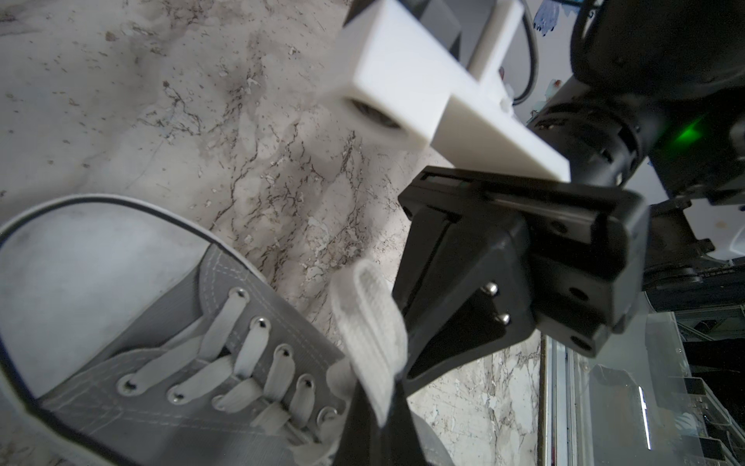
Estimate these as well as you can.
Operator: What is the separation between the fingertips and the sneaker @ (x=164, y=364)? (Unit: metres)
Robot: about 0.081 m
